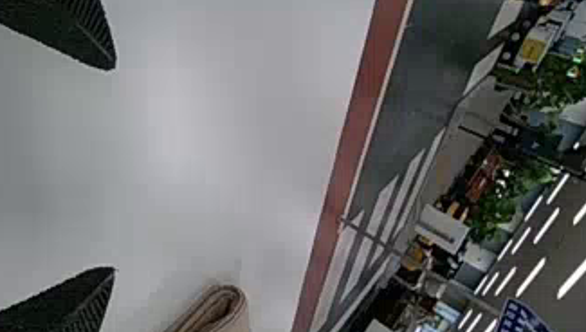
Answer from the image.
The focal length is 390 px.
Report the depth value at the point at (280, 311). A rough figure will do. 0.8 meters
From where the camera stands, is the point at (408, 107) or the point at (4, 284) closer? the point at (4, 284)
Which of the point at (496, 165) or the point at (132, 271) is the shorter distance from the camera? the point at (132, 271)
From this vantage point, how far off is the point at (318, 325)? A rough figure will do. 5.0 meters
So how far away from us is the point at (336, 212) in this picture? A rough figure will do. 3.6 meters
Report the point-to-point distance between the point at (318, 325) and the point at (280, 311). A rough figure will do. 4.5 meters
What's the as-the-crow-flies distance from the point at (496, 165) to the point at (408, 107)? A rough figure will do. 6.4 meters
